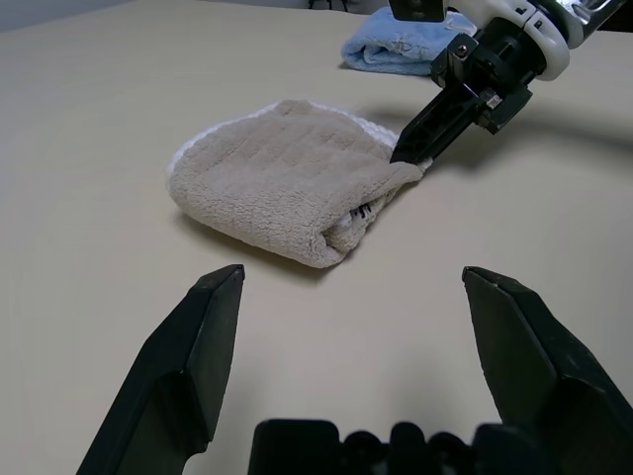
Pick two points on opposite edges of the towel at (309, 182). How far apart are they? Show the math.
True span ≈ 13.7 cm
Edges: (193, 138), (381, 210)
Span in pixels = √((381 - 193)² + (210 - 138)²) = 201 px
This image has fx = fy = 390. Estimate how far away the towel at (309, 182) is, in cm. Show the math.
Distance = focal length × true span / span in pixels = 390 × 13.7 / 201 = 26.6 cm
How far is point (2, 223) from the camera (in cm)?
28.6
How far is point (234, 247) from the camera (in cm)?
25.6
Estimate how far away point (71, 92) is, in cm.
50.0
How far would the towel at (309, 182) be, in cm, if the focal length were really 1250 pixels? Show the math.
Distance = focal length × true span / span in pixels = 1250 × 13.7 / 201 = 85.2 cm
